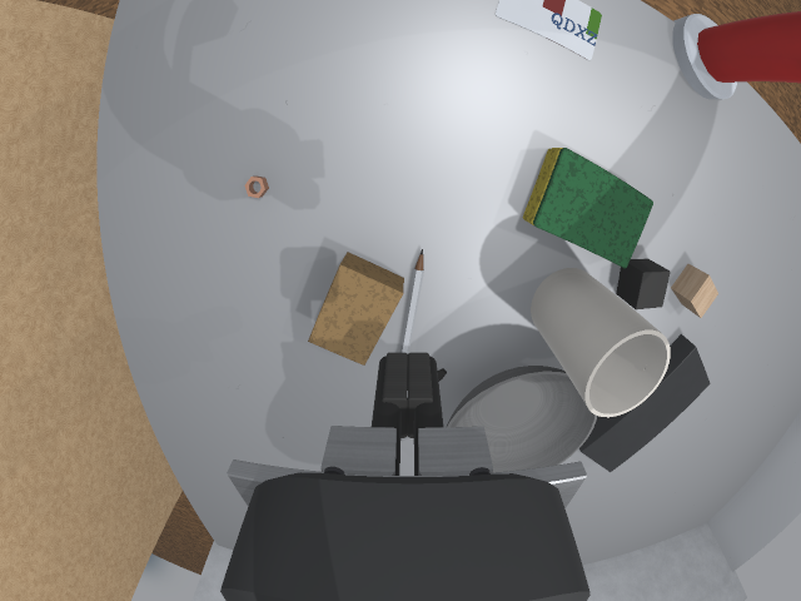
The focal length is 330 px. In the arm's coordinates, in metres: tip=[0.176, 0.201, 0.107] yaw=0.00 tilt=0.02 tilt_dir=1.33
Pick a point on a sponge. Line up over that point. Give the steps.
Sponge: pixel (587, 205)
Spot straight below the gripper: (407, 263)
Offset right in the image ≈ 0.134 m
Offset up in the image ≈ 0.057 m
Image right, in the arm's axes = (cos(yaw), sin(yaw)) = (cos(0.00), sin(0.00)) = (1.000, 0.000)
Image up, in the arm's axes = (-sin(yaw), cos(yaw)) = (0.000, 1.000)
Move = offset right × image right + offset up × image up = 0.134 × (1.000, 0.000) + 0.057 × (0.000, 1.000) = (0.134, 0.057) m
Target = tip + move = (0.176, 0.201) + (0.134, 0.057) = (0.310, 0.258) m
Distance to move = √(0.134² + 0.057²) = 0.146 m
Lined up before moving (within 0.02 m)? 0.146 ≥ 0.02, so no
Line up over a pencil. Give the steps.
Pencil: pixel (412, 304)
Spot straight below the gripper: (407, 263)
Offset right in the image ≈ 0.005 m
Offset up in the image ≈ -0.033 m
Image right, in the arm's axes = (cos(yaw), sin(yaw)) = (cos(0.00), sin(0.00)) = (1.000, 0.000)
Image up, in the arm's axes = (-sin(yaw), cos(yaw)) = (0.000, 1.000)
Move = offset right × image right + offset up × image up = 0.005 × (1.000, 0.000) + (-0.033) × (0.000, 1.000) = (0.005, -0.033) m
Target = tip + move = (0.176, 0.201) + (0.005, -0.033) = (0.181, 0.168) m
Distance to move = √(0.005² + (-0.033)²) = 0.033 m
Lined up before moving (within 0.02 m)? 0.033 ≥ 0.02, so no
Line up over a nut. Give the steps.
Nut: pixel (250, 188)
Spot straight below the gripper: (407, 263)
Offset right in the image ≈ -0.122 m
Offset up in the image ≈ 0.068 m
Image right, in the arm's axes = (cos(yaw), sin(yaw)) = (cos(0.00), sin(0.00)) = (1.000, 0.000)
Image up, in the arm's axes = (-sin(yaw), cos(yaw)) = (0.000, 1.000)
Move = offset right × image right + offset up × image up = -0.122 × (1.000, 0.000) + 0.068 × (0.000, 1.000) = (-0.122, 0.068) m
Target = tip + move = (0.176, 0.201) + (-0.122, 0.068) = (0.054, 0.269) m
Distance to move = √((-0.122)² + 0.068²) = 0.140 m
Lined up before moving (within 0.02 m)? 0.140 ≥ 0.02, so no
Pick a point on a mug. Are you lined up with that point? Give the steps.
Mug: pixel (593, 334)
Spot straight below the gripper: (407, 263)
Offset right in the image ≈ 0.118 m
Offset up in the image ≈ -0.015 m
Image right, in the arm's axes = (cos(yaw), sin(yaw)) = (cos(0.00), sin(0.00)) = (1.000, 0.000)
Image up, in the arm's axes = (-sin(yaw), cos(yaw)) = (0.000, 1.000)
Move = offset right × image right + offset up × image up = 0.118 × (1.000, 0.000) + (-0.015) × (0.000, 1.000) = (0.118, -0.015) m
Target = tip + move = (0.176, 0.201) + (0.118, -0.015) = (0.294, 0.186) m
Distance to move = √(0.118² + (-0.015)²) = 0.119 m
Lined up (within 0.02 m)? 0.119 ≥ 0.02, so no
